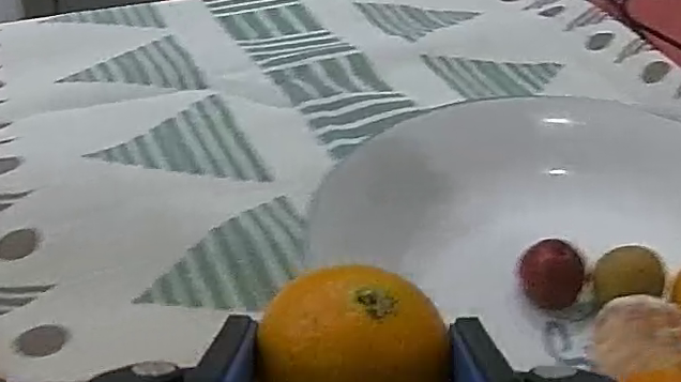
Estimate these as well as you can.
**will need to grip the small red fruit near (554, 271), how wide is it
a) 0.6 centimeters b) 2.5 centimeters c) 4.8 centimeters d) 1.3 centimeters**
b) 2.5 centimeters

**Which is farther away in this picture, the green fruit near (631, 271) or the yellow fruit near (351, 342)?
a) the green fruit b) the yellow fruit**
a) the green fruit

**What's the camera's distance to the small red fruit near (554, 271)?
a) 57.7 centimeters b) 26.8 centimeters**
b) 26.8 centimeters

